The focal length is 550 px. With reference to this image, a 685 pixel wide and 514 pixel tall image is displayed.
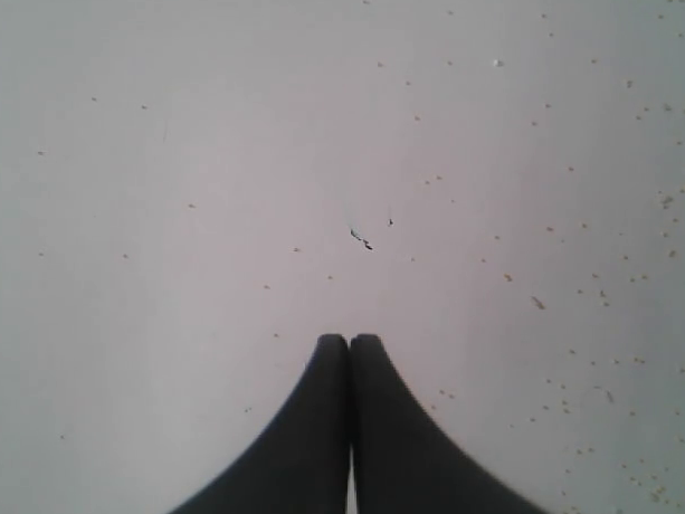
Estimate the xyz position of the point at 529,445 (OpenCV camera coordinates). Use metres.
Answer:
(0.089, 0.089, 0.269)

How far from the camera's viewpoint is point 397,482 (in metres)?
0.068

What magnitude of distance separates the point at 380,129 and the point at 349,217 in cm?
4.5

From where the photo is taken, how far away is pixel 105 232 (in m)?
0.275

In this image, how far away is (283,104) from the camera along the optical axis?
0.265 metres

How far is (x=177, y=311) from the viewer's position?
10.85 inches

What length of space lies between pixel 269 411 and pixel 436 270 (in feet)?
0.353

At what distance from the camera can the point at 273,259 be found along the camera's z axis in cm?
27.1

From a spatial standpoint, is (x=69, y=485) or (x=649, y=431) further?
(x=69, y=485)

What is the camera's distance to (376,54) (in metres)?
0.260

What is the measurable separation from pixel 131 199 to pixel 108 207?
0.039 feet

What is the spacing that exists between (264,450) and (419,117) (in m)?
0.213

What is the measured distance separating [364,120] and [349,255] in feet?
0.217

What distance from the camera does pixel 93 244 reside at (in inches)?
10.86

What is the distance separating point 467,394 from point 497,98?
142 mm

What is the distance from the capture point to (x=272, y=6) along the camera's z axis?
0.262 metres

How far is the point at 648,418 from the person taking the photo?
0.265 meters

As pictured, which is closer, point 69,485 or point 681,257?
point 681,257

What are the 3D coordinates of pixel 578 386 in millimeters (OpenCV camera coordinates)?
(111, 61, 266)

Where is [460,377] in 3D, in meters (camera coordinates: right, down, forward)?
(0.057, 0.058, 0.269)
